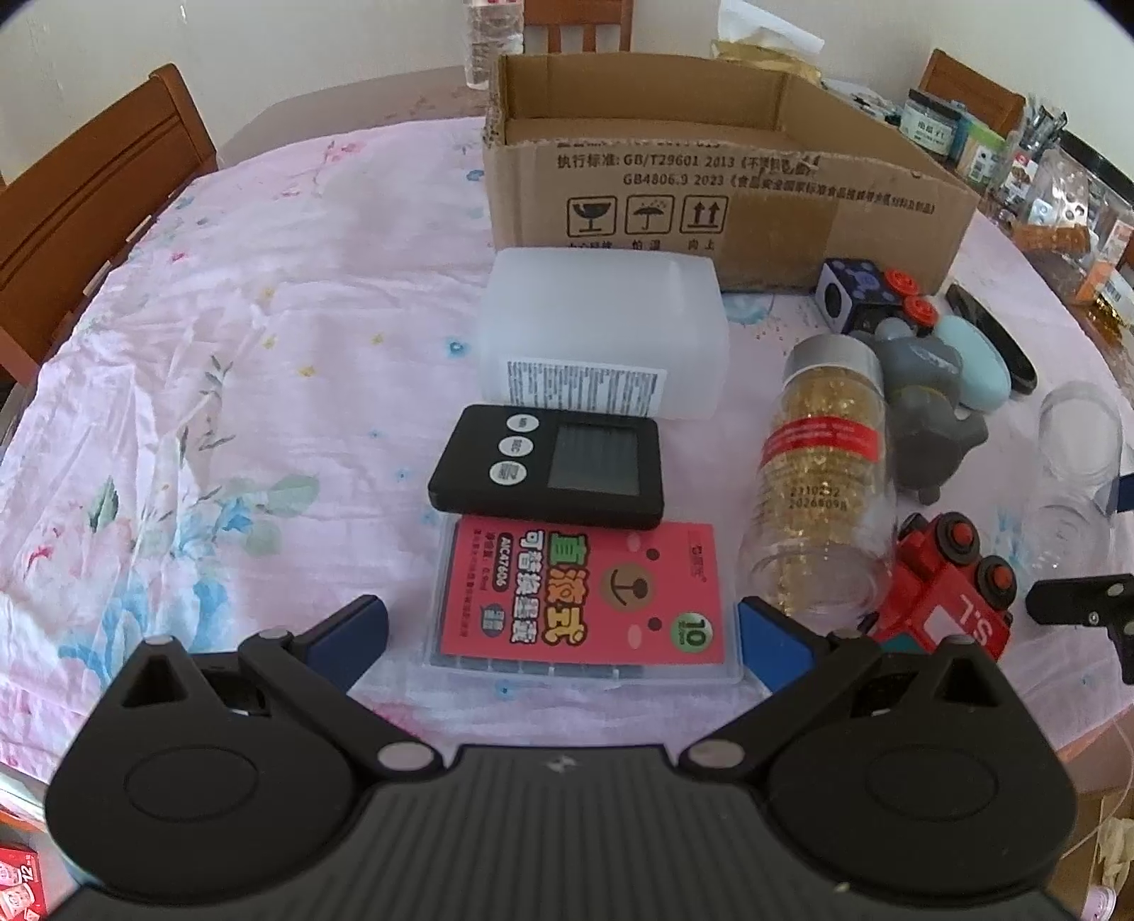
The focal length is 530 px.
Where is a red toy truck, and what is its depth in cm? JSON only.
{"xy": [947, 589], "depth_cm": 12.3}
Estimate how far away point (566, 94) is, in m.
0.337
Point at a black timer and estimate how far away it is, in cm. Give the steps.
Position in the image: (509, 462)
Opposite edges: (442, 455), (660, 476)
Size in pixels = sqrt((660 - 442)**2 + (476 - 455)**2) = 219 px
True size ~ 6.8 cm
Depth = focal length * true size / size in pixels = 530 * 6.8 / 219 = 16.5 cm
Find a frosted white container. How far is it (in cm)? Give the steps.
Position in the image: (588, 331)
Opposite edges: (478, 321), (727, 339)
Size in pixels = sqrt((727 - 478)**2 + (339 - 321)**2) = 250 px
True size ~ 8.1 cm
Depth = focal length * true size / size in pixels = 530 * 8.1 / 250 = 17.2 cm
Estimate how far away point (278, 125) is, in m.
0.445
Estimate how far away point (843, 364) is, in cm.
15.7
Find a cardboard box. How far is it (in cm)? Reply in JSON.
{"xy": [745, 167], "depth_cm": 17.8}
